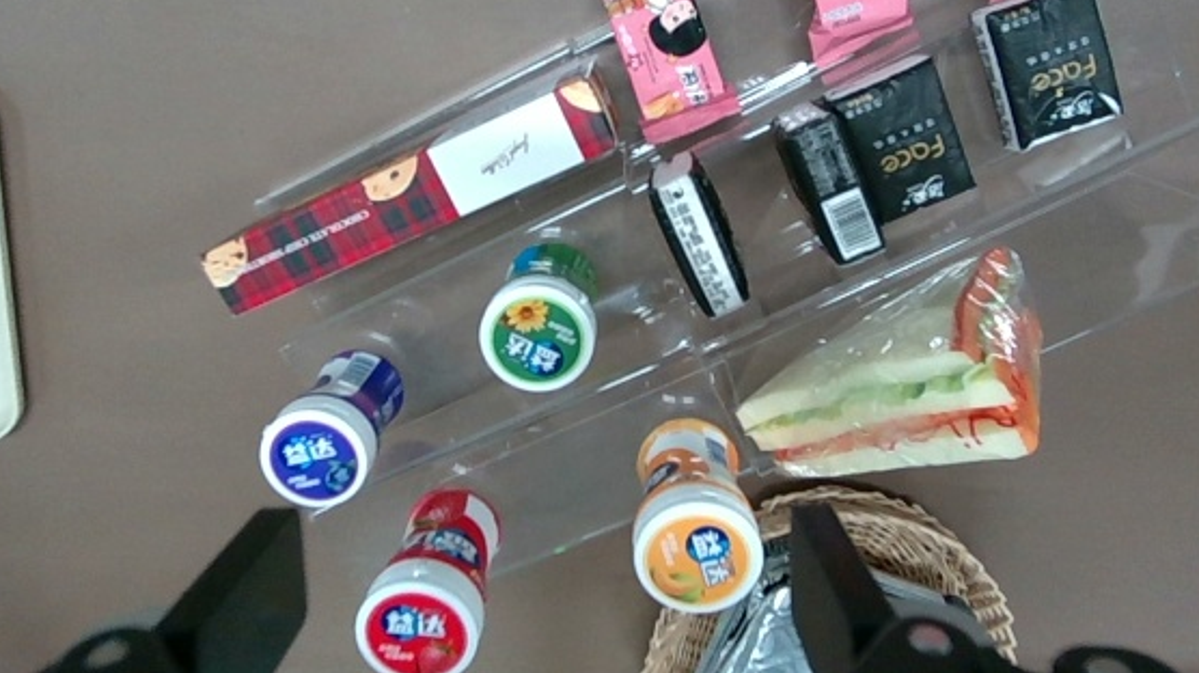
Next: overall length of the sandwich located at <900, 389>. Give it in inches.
5.5 inches
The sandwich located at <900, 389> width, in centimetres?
6.9 centimetres
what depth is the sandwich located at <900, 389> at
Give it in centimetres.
33.1 centimetres
